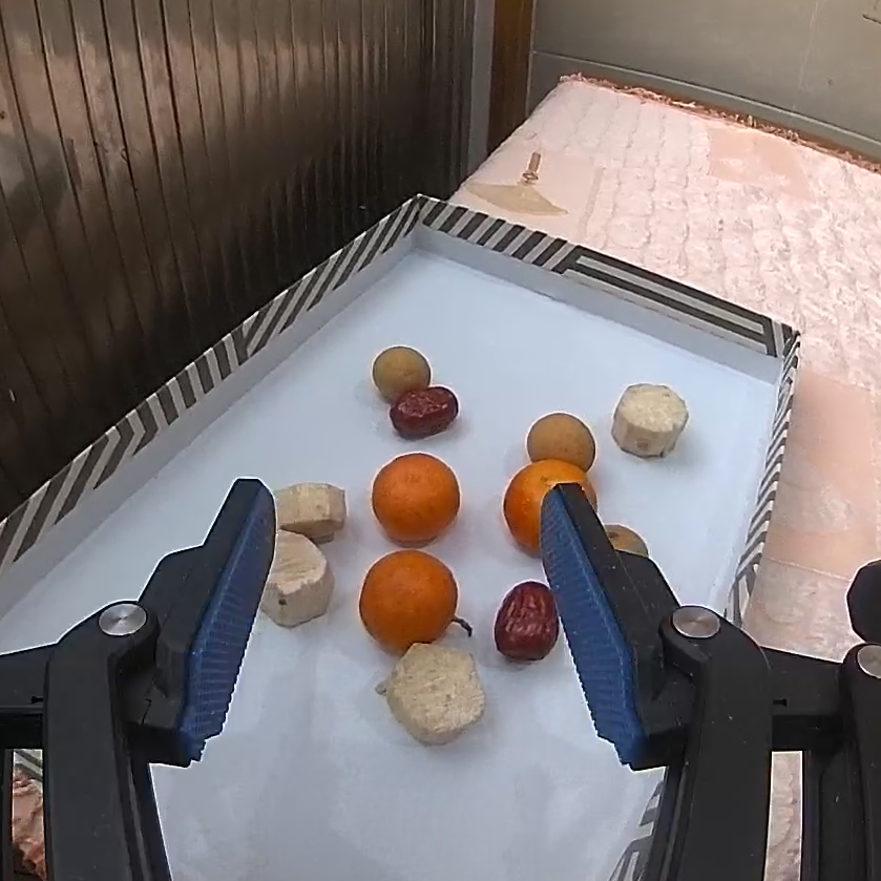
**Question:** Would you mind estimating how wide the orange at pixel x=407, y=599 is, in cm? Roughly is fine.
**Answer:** 3 centimetres

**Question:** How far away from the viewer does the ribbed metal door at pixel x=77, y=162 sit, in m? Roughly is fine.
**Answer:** 0.31 metres

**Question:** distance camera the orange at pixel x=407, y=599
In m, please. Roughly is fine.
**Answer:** 0.19 metres

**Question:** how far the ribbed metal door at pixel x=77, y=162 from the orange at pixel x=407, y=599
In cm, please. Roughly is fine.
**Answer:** 28 centimetres

